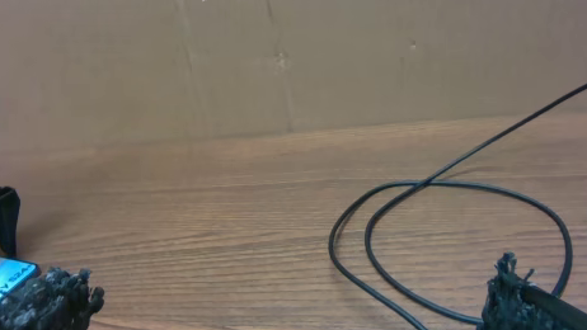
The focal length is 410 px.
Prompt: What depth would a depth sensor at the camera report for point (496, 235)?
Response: around 373 mm

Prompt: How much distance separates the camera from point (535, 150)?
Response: around 484 mm

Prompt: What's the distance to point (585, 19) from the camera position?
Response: around 503 mm

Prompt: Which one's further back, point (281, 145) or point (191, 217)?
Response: point (281, 145)

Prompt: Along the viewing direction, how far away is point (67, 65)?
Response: around 700 mm

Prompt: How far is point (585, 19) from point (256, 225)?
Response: around 476 mm

